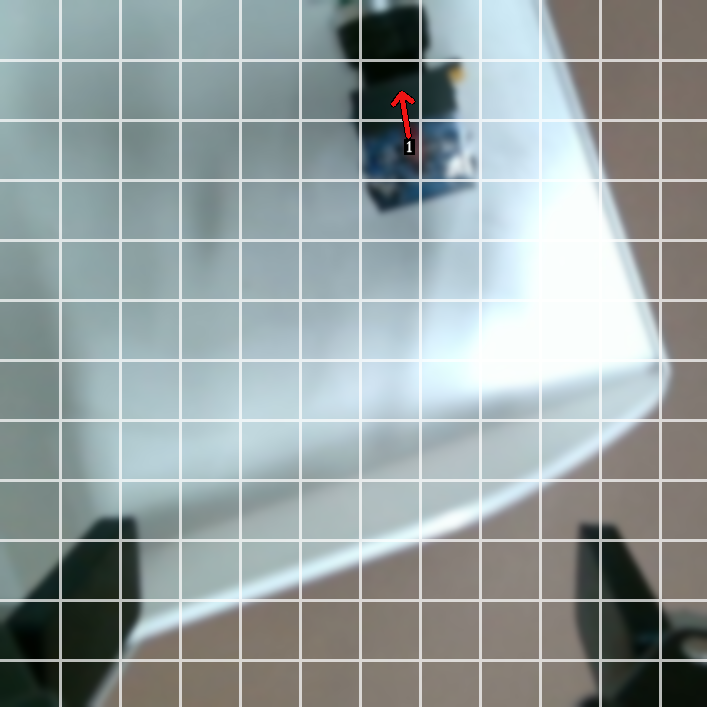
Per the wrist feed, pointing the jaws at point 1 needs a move up.
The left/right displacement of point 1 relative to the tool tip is 0.7 centimeters right.
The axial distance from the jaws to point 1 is 9.2 centimeters.
